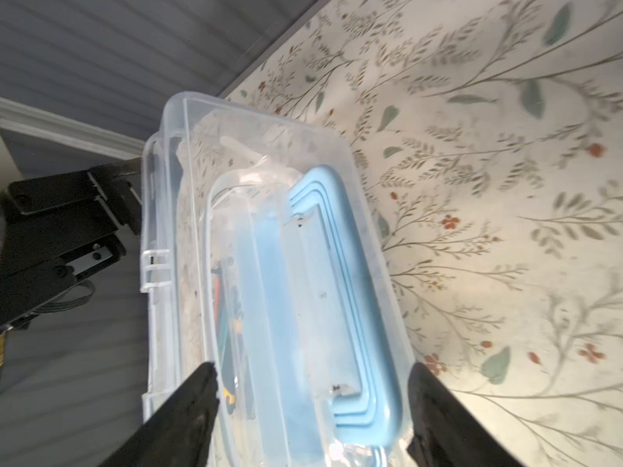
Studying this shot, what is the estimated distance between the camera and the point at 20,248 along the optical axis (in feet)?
0.522

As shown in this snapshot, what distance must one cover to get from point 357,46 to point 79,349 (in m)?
0.851

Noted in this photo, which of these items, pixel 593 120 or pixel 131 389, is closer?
pixel 593 120

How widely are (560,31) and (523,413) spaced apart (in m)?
0.285

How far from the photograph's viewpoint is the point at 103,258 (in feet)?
0.663

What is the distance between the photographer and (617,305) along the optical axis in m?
0.179

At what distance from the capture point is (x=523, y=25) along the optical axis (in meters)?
0.224

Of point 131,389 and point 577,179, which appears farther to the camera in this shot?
point 131,389

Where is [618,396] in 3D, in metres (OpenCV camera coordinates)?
(0.204, 0.101, 0.176)

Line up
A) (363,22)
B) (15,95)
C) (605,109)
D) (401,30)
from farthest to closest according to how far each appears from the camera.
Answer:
1. (15,95)
2. (363,22)
3. (401,30)
4. (605,109)

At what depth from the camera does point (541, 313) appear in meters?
0.204

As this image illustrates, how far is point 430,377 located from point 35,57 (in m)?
0.765

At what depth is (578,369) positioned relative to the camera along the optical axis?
18.9 cm

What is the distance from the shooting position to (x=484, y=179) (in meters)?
0.235

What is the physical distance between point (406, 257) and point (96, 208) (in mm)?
277

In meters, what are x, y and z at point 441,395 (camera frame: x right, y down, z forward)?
(0.037, 0.043, 0.076)

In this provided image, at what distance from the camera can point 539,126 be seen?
21.2 cm

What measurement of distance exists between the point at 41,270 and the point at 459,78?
36.1 centimetres

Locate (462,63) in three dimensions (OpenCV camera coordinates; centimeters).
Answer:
(14.8, -15.6, 25.4)

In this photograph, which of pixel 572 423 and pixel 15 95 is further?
pixel 15 95

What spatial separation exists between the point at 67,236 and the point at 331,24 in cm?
39.3

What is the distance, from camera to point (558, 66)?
0.207 metres

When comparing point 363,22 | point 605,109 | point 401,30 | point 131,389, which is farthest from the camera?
point 131,389
